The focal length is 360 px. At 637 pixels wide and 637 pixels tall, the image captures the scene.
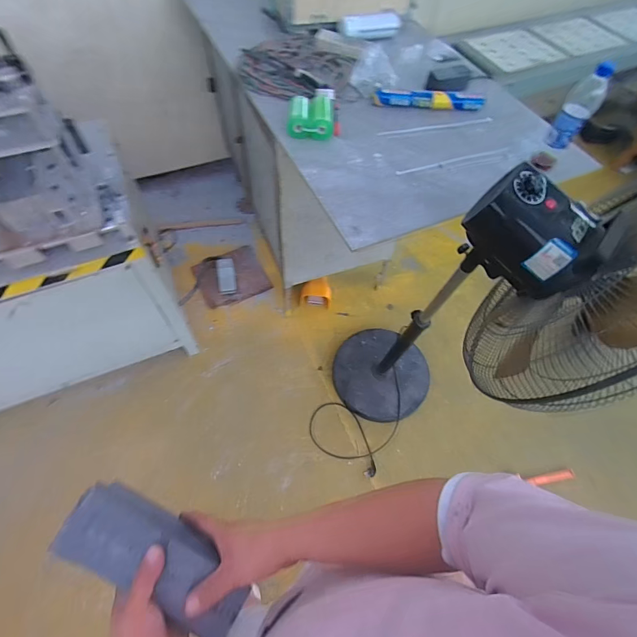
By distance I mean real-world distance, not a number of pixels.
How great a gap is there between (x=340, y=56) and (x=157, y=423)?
1.428 m

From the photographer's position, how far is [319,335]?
1719 millimetres

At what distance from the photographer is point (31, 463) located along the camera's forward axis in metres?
1.373

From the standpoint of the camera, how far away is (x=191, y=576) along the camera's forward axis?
42.8 cm

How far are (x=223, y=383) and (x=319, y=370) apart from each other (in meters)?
0.419

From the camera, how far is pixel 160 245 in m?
1.699

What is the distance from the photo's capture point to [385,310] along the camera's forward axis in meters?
1.856

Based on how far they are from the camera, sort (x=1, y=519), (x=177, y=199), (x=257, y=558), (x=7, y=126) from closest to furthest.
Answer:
(x=257, y=558) < (x=7, y=126) < (x=1, y=519) < (x=177, y=199)

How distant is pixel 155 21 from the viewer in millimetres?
1600

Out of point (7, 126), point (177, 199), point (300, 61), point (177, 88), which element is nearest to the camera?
point (7, 126)

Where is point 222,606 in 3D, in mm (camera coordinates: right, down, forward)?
(-111, 333, 418)

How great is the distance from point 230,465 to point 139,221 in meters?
1.010

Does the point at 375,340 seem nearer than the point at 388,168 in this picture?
No

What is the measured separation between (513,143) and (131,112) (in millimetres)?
1703

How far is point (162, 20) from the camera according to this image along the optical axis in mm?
1614

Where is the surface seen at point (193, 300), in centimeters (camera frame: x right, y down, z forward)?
(-57.4, -8.2, 166.4)

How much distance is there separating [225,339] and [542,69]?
1743 millimetres

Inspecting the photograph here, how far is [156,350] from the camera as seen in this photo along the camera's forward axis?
147.6 cm

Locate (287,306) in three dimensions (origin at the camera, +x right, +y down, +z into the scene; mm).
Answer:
(-139, -55, 1631)

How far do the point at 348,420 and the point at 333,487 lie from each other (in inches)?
10.43

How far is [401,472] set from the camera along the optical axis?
1.435 metres

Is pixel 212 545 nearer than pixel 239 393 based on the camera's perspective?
Yes
